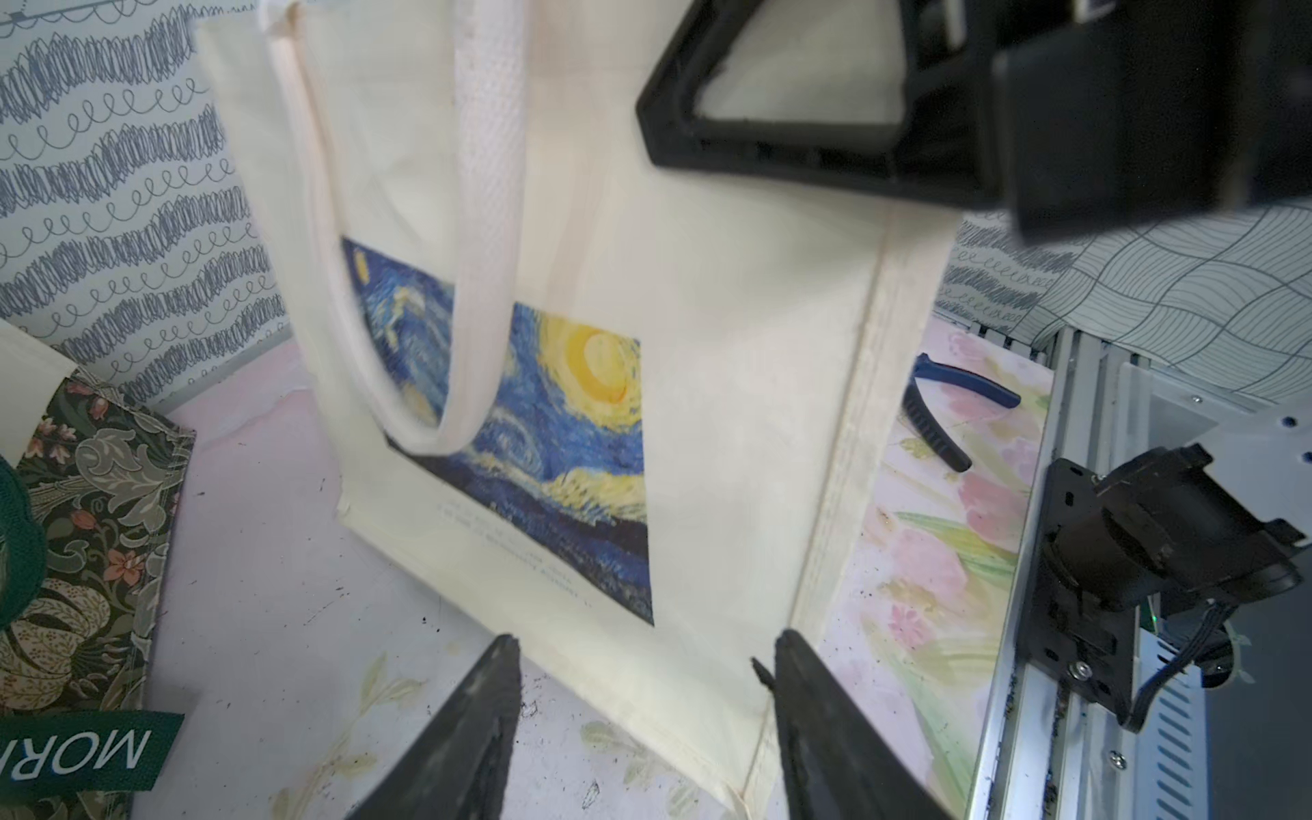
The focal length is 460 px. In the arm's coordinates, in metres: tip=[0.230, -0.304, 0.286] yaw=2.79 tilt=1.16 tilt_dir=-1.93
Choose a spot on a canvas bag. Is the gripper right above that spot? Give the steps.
Canvas bag: pixel (762, 288)
Spot straight below the gripper: (638, 759)
Gap right in the picture ~ 0.030 m
Gap up in the picture ~ 0.077 m
Picture right, in the arm's axes = (cos(yaw), sin(yaw)) = (cos(2.79), sin(2.79)) = (-0.939, 0.344)
Picture up, in the arm's axes = (-sin(yaw), cos(yaw)) = (-0.344, -0.939)
Move = gap right * picture right + gap up * picture up = 0.030 * (-0.939, 0.344) + 0.077 * (-0.344, -0.939) = (-0.055, -0.062) m
Target = tip + move = (0.230, -0.304) + (-0.055, -0.062) = (0.175, -0.366) m
Distance to move = sqrt((-0.055)**2 + (-0.062)**2) = 0.083 m
Lined up (within 0.02 m)? 0.083 >= 0.02, so no
